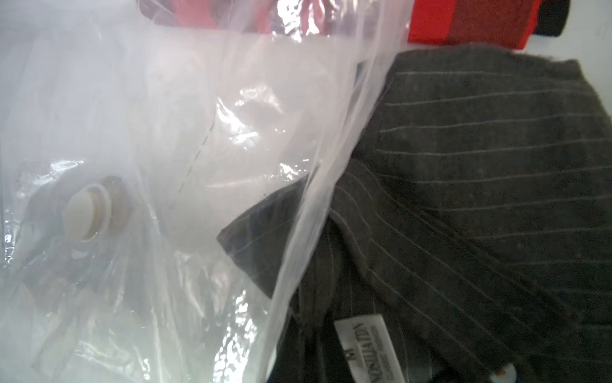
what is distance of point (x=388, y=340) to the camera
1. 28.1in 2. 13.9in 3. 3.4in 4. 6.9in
3
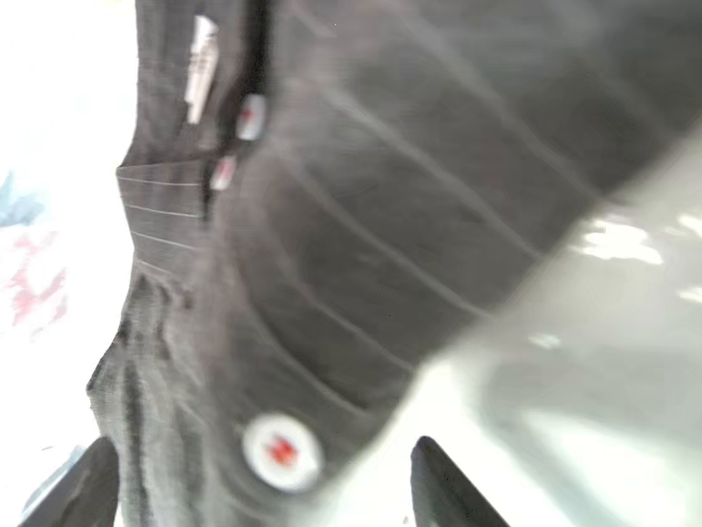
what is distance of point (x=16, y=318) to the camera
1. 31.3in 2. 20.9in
2
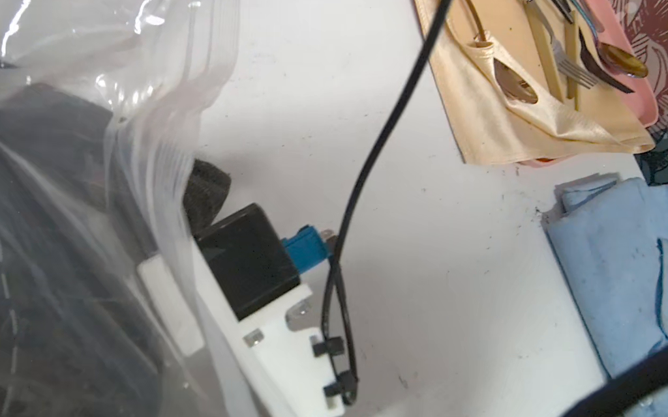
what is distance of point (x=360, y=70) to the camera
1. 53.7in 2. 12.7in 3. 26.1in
2
